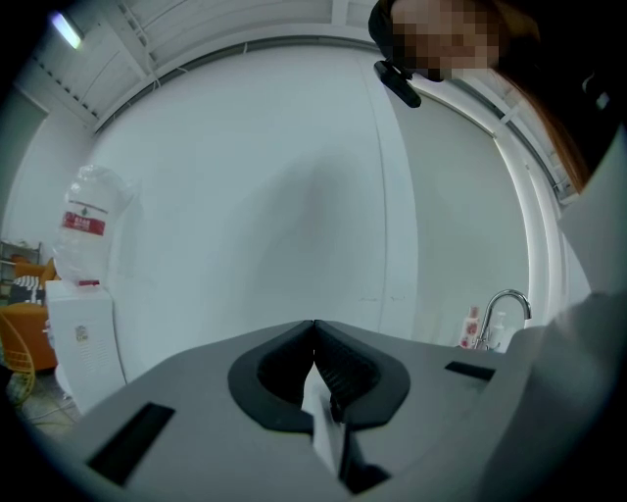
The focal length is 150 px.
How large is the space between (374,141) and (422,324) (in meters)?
0.66

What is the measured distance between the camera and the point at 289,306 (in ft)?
1.11

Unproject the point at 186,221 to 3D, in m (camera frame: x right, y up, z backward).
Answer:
(-0.380, 0.087, -0.357)

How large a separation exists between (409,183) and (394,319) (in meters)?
0.41

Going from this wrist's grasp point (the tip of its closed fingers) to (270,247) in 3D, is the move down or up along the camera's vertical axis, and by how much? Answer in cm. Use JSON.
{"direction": "up", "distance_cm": 6.0}

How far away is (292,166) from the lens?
39.0 centimetres

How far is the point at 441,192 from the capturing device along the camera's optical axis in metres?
0.50

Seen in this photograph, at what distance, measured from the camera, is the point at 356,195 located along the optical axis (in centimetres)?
38.4

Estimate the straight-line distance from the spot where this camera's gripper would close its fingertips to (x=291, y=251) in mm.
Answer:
259

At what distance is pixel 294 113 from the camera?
432mm

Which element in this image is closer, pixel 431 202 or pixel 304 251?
pixel 304 251

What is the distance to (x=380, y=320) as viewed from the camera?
342 mm

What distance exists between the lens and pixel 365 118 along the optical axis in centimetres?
44.6

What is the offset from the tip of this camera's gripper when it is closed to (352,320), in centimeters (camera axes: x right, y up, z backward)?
(8.5, -11.9, -22.9)

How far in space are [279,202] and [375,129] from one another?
0.46 m

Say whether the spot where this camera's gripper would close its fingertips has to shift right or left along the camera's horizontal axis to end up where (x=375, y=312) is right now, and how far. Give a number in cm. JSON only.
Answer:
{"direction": "right", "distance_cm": 14.8}

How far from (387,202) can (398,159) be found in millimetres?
192

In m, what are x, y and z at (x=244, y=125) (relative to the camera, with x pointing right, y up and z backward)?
(-0.255, 0.458, -0.415)

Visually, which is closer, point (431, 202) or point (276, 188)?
point (276, 188)

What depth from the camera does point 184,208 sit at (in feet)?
1.19

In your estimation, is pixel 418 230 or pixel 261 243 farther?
pixel 418 230

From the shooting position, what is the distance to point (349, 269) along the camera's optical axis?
1.169ft

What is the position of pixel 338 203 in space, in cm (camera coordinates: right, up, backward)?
(6.4, 12.3, -37.7)

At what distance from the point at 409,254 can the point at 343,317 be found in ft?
0.82

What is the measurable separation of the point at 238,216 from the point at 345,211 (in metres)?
0.28
